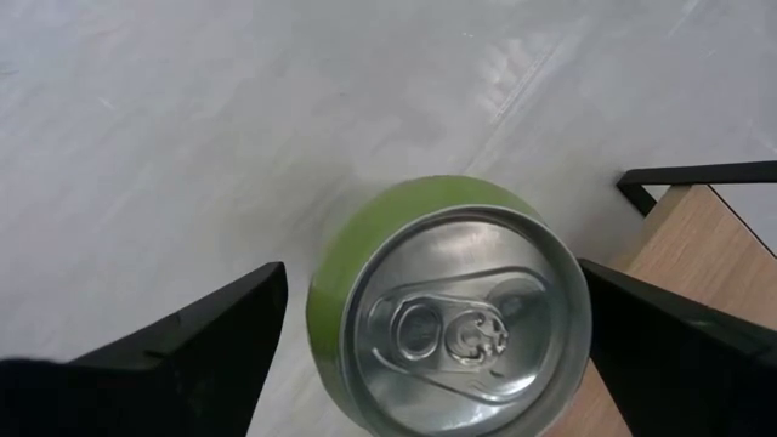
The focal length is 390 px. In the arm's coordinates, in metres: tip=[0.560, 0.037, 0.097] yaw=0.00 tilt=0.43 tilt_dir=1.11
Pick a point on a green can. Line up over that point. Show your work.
Green can: pixel (449, 322)
Where the gripper would land: (426, 286)
Error right in the picture ~ -0.003 m
Error up in the picture ~ -0.004 m
Picture right, in the arm's axes = (cos(yaw), sin(yaw)) = (cos(0.00), sin(0.00)) = (1.000, 0.000)
Picture up, in the arm's axes = (-sin(yaw), cos(yaw)) = (0.000, 1.000)
Move = error right * picture right + error up * picture up = -0.003 * (1.000, 0.000) + (-0.004) * (0.000, 1.000) = (-0.003, -0.004) m
New position = tip + move = (0.560, 0.037) + (-0.003, -0.004) = (0.557, 0.033) m
Distance to move = sqrt((-0.003)**2 + (-0.004)**2) = 0.005 m
Lined up before moving (within 0.02 m)? 0.005 < 0.02, so yes
